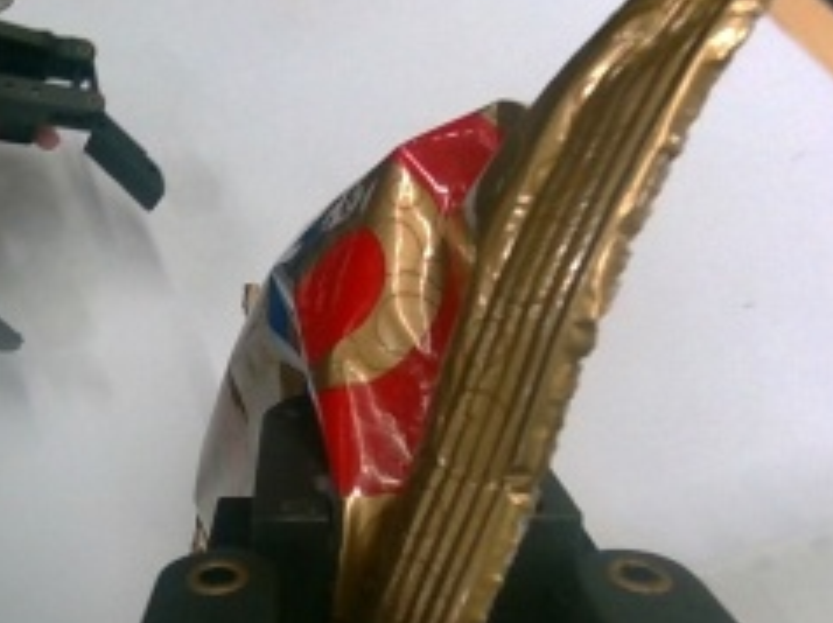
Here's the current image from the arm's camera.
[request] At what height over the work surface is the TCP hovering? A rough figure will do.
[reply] 18 cm
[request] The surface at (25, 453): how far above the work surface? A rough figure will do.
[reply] 0 cm
